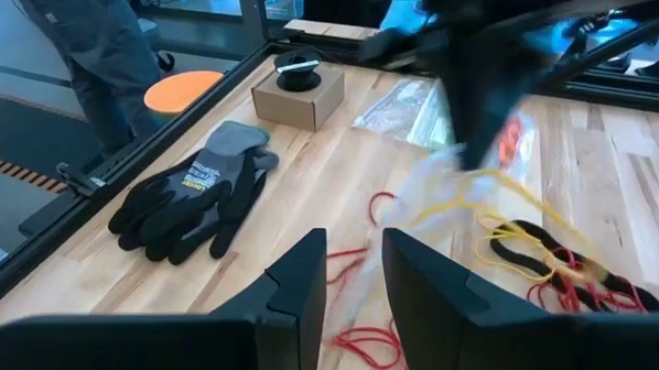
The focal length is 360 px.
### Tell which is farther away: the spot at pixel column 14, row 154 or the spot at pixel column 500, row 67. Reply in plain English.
The spot at pixel column 14, row 154 is deeper.

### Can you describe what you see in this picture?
My black gripper fingers are over a light wooden table with grey and black work gloves, a small cardboard box with a black spool on it, clear plastic bags, and red, yellow and black cords, while a blurry dark shape hangs over the table and a person stands in the background.

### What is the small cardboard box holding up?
A black spool is sitting on top of the cardboard box.

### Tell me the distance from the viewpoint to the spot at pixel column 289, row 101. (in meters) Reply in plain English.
It's about 0.514 m away.

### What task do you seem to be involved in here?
I seem to be handling or sorting coloured cords and plastic bags on a table.

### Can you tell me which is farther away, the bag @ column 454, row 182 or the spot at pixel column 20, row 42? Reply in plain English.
The spot at pixel column 20, row 42 is more distant.

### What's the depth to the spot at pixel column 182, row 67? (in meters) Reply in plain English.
2.435 m, roughly.

